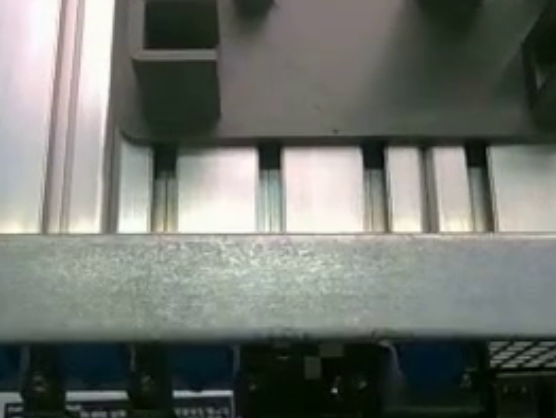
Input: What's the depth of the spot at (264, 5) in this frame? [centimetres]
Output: 33.4
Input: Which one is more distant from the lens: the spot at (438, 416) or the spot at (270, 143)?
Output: spot at (270, 143)
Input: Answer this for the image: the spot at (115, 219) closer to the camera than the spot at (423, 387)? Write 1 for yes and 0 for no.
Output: 0
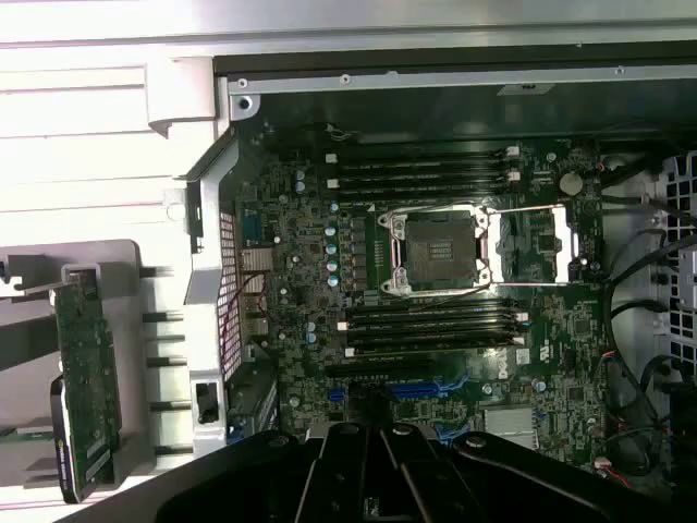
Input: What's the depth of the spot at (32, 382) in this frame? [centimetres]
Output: 36.9
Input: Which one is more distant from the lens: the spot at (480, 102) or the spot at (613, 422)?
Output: spot at (613, 422)
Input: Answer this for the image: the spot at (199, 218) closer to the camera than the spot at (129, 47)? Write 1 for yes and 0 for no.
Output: 1
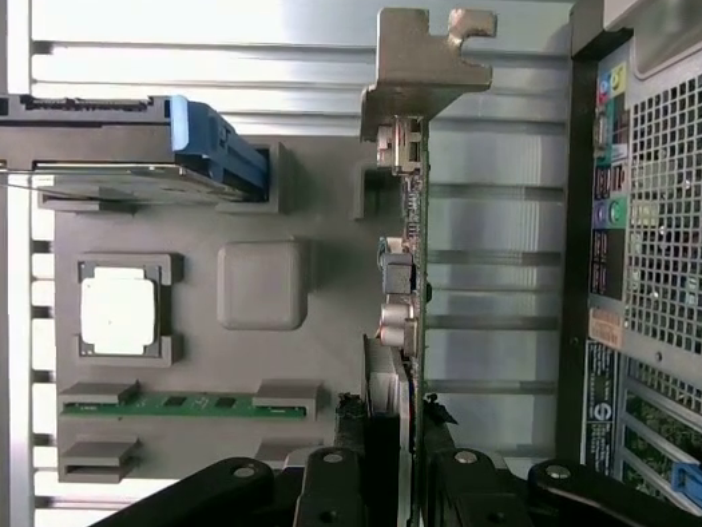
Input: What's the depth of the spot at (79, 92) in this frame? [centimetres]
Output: 31.9
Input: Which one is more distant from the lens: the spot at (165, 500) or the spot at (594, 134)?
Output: spot at (594, 134)
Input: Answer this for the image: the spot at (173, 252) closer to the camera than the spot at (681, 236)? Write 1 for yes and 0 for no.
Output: 0
